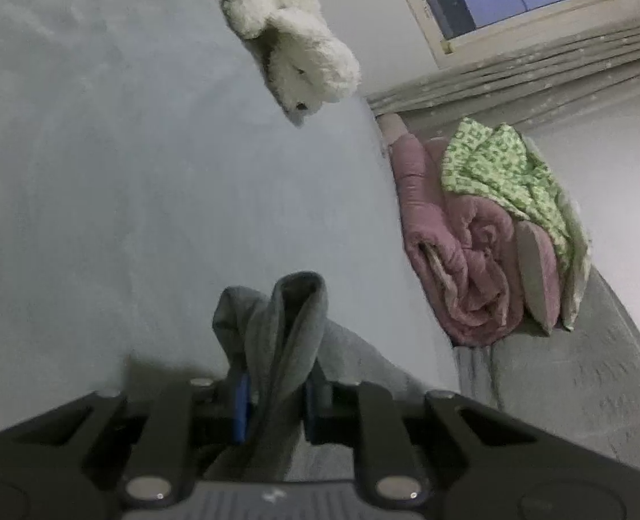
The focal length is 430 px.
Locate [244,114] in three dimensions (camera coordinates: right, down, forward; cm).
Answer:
(-7.4, -14.8, 41.2)

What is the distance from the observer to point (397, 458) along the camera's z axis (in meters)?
0.069

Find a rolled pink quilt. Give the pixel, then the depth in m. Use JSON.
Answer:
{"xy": [467, 255], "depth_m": 1.121}

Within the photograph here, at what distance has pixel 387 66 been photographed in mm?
2317

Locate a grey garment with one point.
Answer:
(278, 335)

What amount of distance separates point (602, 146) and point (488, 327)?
162.8cm

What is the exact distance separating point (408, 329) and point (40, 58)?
729 mm

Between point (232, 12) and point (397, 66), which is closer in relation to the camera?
point (232, 12)

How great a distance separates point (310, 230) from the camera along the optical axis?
18.83 inches

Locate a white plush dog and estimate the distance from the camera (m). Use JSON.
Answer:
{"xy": [284, 32], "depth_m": 0.497}

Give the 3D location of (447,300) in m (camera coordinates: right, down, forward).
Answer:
(0.363, 0.114, 1.175)

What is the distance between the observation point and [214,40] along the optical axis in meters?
0.406

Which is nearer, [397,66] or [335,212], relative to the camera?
[335,212]

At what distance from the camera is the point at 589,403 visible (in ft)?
3.227

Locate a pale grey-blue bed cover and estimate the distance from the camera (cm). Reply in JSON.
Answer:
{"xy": [21, 146], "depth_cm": 15.4}

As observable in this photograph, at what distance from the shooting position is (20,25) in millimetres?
163

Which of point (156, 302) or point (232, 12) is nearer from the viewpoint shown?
point (156, 302)

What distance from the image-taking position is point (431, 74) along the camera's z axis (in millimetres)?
2221

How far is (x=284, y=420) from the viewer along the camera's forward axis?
10.7 centimetres

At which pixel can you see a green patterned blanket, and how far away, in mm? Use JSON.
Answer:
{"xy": [507, 169], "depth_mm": 1209}

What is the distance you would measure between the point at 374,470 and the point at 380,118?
242.2 centimetres

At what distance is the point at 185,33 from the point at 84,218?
25.5 cm
